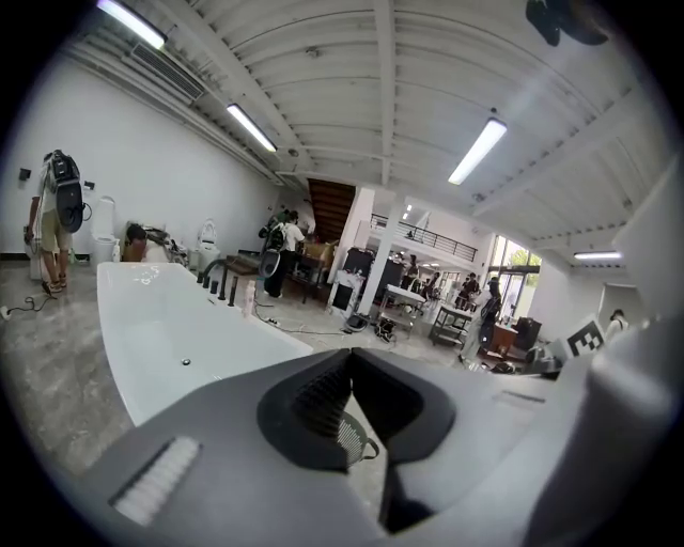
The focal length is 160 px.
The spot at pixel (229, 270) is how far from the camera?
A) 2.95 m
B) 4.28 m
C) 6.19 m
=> A
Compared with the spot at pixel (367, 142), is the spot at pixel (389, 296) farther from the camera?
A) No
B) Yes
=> B
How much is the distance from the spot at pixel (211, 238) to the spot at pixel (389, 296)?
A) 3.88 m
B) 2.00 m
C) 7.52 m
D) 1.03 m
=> A
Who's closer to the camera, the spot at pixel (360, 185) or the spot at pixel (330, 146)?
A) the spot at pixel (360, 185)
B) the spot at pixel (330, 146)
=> B
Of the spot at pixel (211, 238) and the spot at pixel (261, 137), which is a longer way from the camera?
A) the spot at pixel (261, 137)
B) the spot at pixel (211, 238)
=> B
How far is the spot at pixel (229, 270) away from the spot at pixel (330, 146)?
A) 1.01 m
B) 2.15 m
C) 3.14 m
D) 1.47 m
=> C
